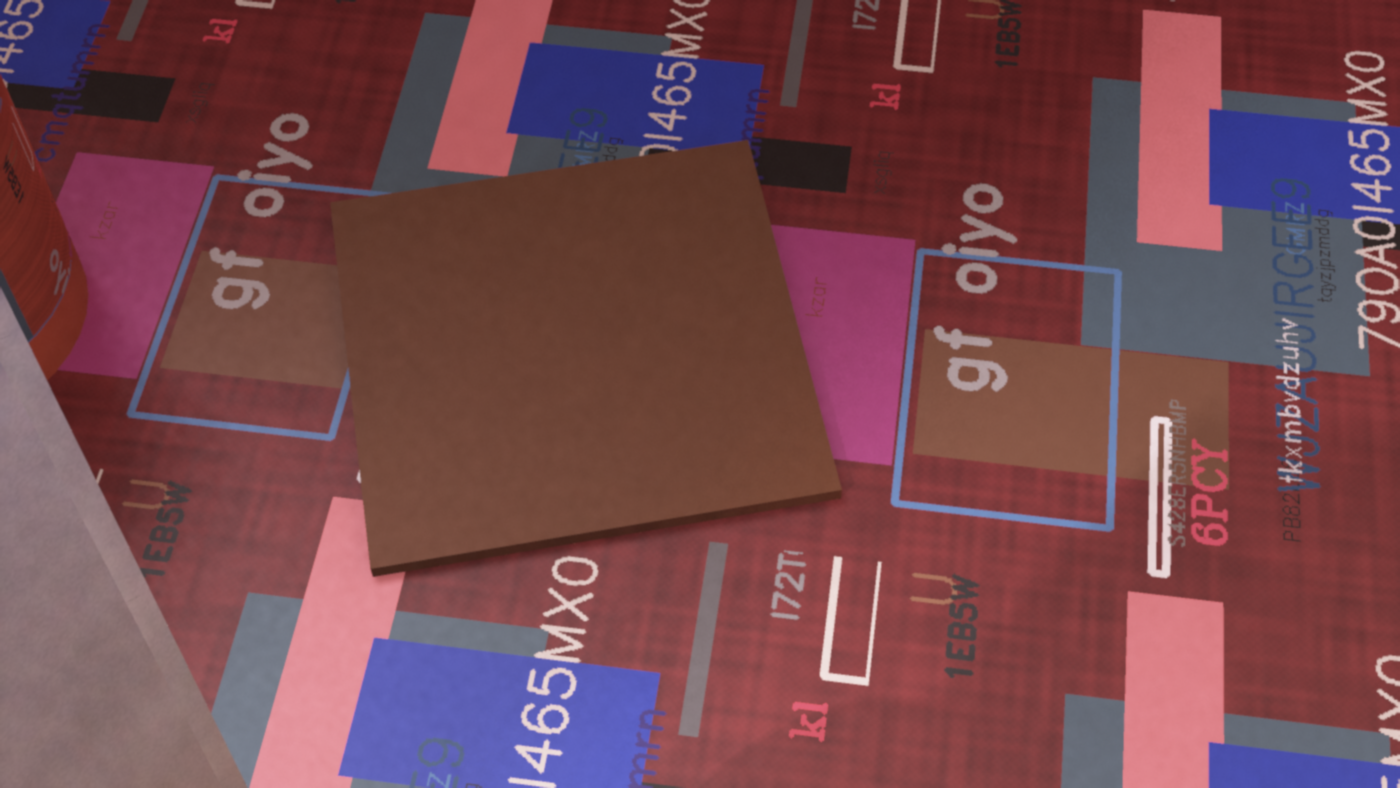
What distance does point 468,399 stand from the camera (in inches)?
17.71

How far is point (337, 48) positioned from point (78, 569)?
25.3 cm

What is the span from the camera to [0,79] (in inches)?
16.45

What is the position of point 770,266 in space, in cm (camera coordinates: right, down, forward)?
(1.7, -3.0, 47.0)

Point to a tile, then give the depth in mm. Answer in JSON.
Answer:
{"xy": [573, 358], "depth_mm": 456}

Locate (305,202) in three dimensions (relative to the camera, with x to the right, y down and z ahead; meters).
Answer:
(-0.096, -0.047, 0.487)

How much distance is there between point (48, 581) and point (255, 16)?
0.27 meters

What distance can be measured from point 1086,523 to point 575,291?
12.8 centimetres

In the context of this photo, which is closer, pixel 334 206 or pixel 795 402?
pixel 795 402

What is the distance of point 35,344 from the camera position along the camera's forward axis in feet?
1.47

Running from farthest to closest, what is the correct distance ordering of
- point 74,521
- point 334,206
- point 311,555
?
point 334,206
point 311,555
point 74,521

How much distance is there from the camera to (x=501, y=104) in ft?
1.66

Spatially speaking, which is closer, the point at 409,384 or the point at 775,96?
the point at 409,384

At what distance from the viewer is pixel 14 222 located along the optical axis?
16.74 inches

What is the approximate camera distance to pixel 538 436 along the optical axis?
1.457ft

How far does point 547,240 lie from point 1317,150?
19.1 cm

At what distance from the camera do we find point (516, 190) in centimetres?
48.4

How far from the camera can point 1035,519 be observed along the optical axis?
0.43m
